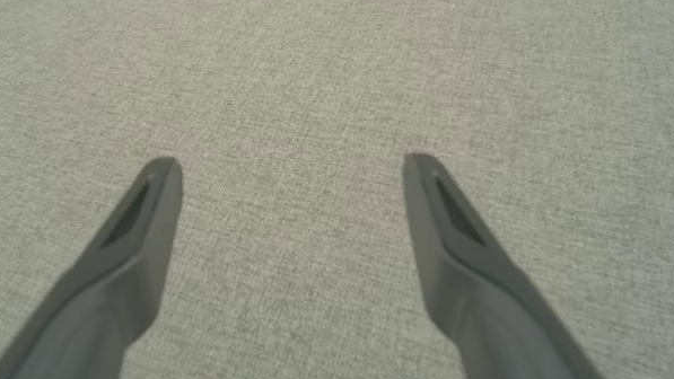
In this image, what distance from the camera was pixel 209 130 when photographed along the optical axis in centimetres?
22.2

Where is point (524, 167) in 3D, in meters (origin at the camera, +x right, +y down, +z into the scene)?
(0.065, -0.008, 0.204)

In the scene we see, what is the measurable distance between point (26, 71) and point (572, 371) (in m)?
0.274

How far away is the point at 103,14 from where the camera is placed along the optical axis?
293mm

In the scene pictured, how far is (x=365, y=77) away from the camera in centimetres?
24.1

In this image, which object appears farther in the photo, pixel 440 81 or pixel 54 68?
pixel 54 68

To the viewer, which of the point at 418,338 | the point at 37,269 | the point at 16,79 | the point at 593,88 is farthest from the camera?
the point at 16,79

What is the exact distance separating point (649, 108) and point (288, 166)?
0.453ft

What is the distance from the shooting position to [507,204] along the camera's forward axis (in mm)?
193

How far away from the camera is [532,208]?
0.192 m

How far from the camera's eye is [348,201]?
196mm

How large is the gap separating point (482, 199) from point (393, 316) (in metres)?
0.053

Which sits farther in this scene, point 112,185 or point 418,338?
point 112,185

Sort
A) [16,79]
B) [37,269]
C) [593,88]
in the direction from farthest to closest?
1. [16,79]
2. [593,88]
3. [37,269]

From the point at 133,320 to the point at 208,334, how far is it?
91 millimetres

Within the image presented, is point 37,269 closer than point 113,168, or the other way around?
point 37,269

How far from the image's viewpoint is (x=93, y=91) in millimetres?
246

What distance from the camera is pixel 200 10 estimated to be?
0.289 m

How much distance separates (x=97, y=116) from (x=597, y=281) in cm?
19.7

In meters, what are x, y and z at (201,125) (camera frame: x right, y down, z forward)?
(-0.056, -0.026, 0.225)

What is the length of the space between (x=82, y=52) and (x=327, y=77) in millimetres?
130

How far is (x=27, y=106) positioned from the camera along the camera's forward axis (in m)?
0.241

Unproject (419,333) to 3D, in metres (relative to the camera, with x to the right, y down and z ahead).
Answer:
(0.023, 0.040, 0.166)
